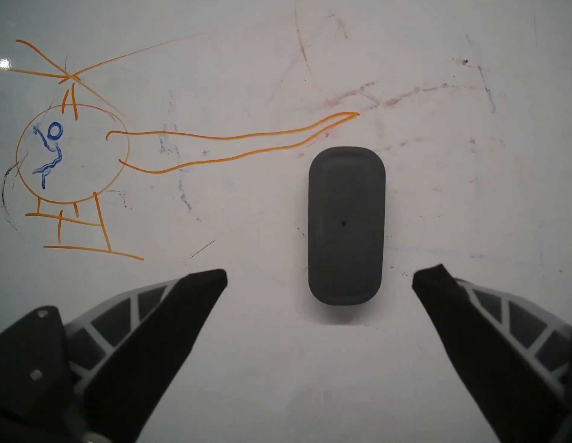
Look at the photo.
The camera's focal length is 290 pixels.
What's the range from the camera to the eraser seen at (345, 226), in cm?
21.9
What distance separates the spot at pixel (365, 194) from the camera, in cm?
21.4
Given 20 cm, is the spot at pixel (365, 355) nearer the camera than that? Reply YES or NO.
NO.
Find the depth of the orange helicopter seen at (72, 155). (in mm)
249
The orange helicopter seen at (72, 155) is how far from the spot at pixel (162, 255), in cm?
12.0
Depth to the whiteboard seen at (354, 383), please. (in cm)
27.2
